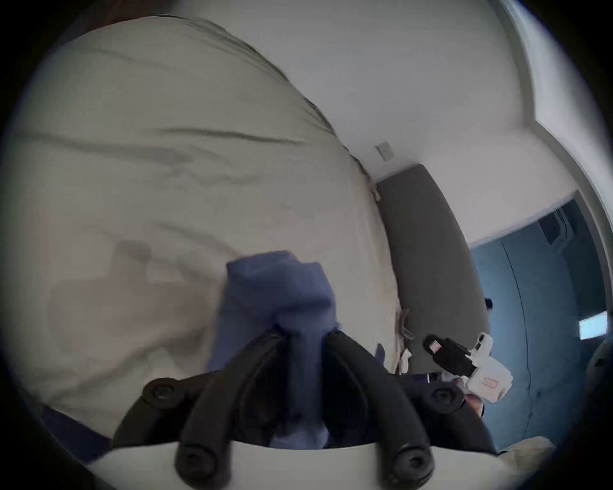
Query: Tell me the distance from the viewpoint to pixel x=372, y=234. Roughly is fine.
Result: 91 centimeters.
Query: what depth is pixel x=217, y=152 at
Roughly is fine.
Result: 29 centimeters.
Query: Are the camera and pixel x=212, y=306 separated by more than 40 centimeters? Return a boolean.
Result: False
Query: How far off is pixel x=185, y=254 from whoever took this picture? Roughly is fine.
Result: 20 centimeters.
